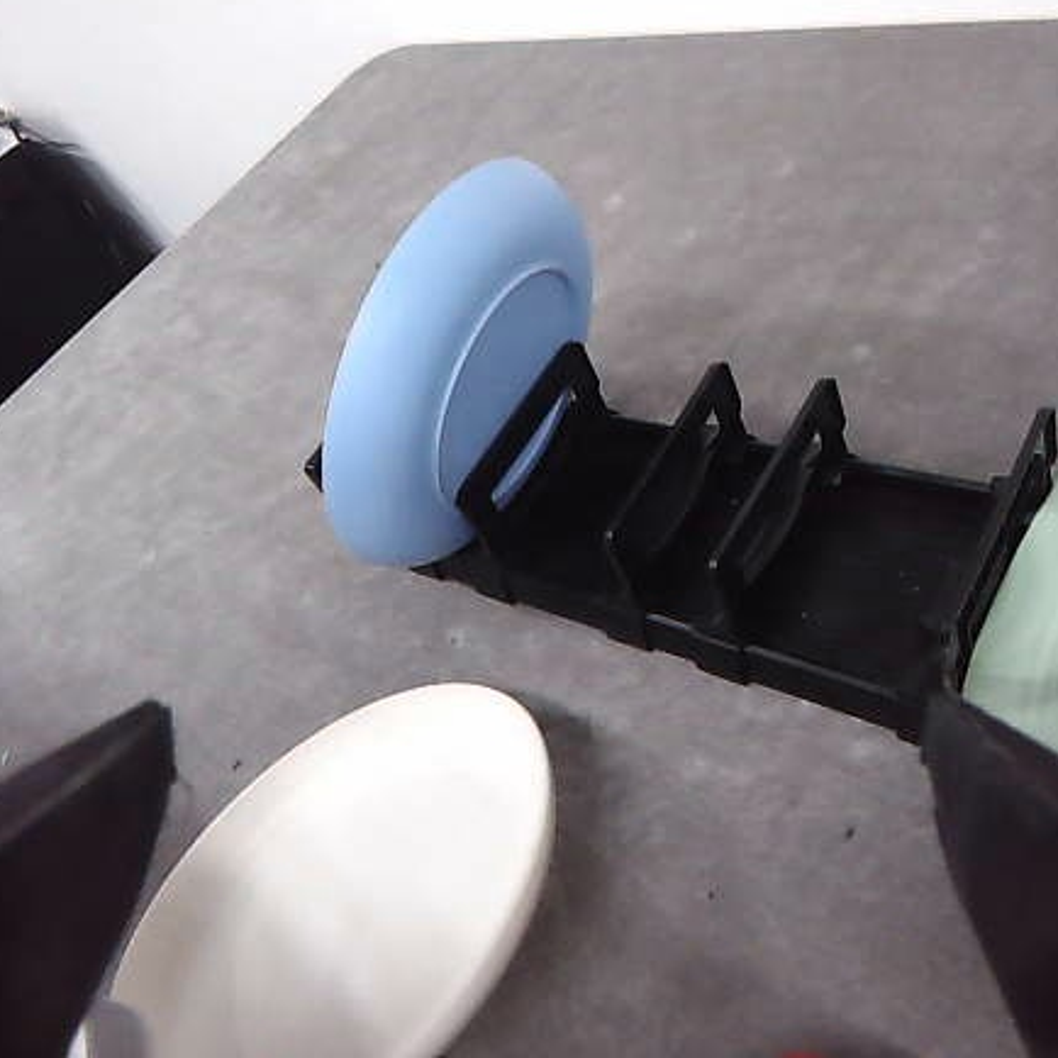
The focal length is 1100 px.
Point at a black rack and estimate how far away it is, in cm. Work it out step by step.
Pixel: (813, 571)
Endpoints: (509, 418), (997, 580)
Size in pixels = √((997 − 509)² + (580 − 418)²) = 514 px
Real size ≈ 22.3 cm
Depth = focal length × real size ÷ size in pixels = 1100 × 22.3 ÷ 514 = 47.7 cm
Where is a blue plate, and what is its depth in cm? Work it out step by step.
Pixel: (483, 288)
Endpoints: (345, 544), (553, 181)
Size in pixels = √((553 − 345)² + (544 − 181)²) = 418 px
Real size ≈ 18.3 cm
Depth = focal length × real size ÷ size in pixels = 1100 × 18.3 ÷ 418 = 48.2 cm
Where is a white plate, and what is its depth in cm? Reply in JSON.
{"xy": [342, 917], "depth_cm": 46.1}
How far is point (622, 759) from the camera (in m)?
0.462
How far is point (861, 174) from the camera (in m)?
0.655
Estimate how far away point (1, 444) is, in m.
0.851
